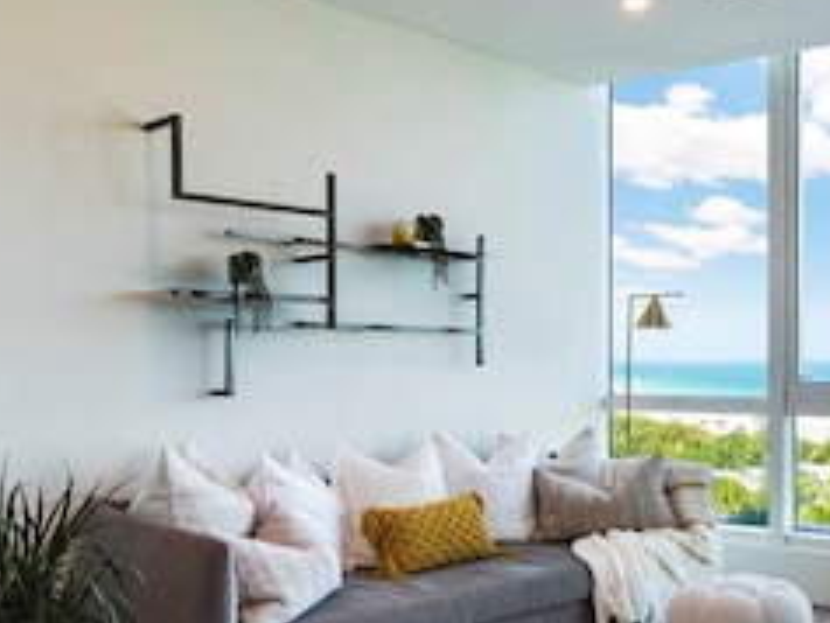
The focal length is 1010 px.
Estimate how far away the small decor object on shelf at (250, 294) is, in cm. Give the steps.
Endpoints: (238, 250), (259, 329)
True span ~ 31.5 cm
Span in pixels = sqrt((259 - 238)**2 + (329 - 250)**2) = 82 px
Distance from the camera = focal length * true span / span in pixels = 1010 * 31.5 / 82 = 388.0 cm
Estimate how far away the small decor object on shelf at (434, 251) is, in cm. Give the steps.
Endpoints: (426, 213), (439, 284)
True span ~ 33.2 cm
Span in pixels = sqrt((439 - 426)**2 + (284 - 213)**2) = 72 px
Distance from the camera = focal length * true span / span in pixels = 1010 * 33.2 / 72 = 465.7 cm
